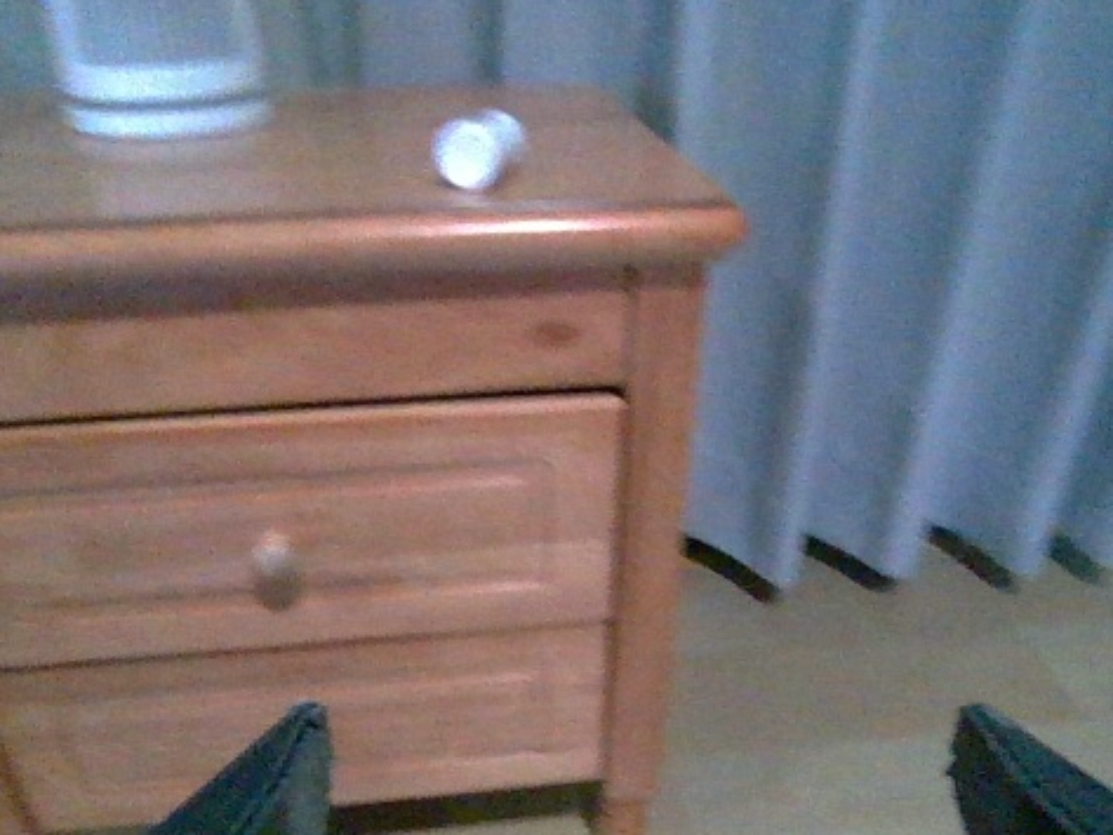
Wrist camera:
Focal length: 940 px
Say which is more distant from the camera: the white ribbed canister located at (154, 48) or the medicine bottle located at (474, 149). The white ribbed canister.
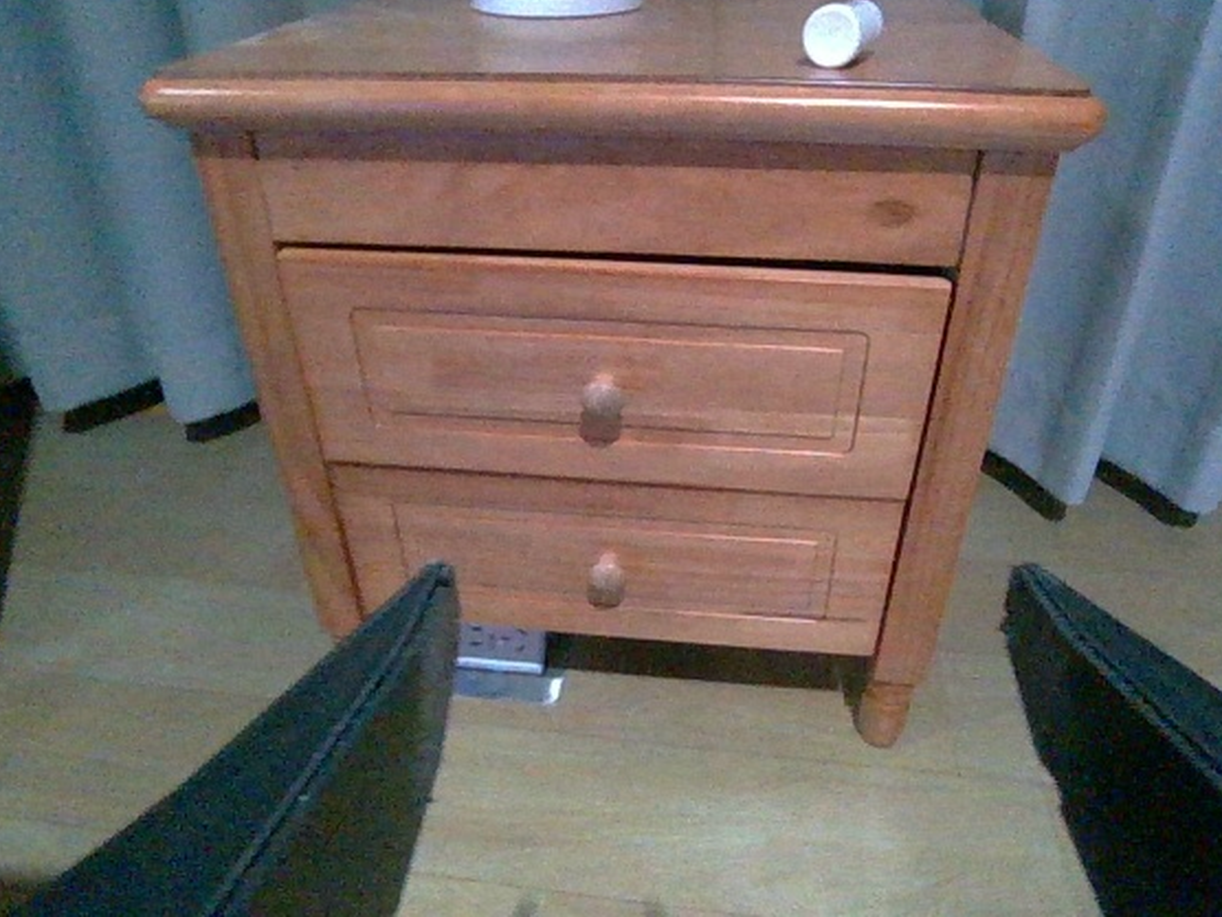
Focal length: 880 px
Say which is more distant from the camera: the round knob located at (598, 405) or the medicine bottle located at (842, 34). The round knob.
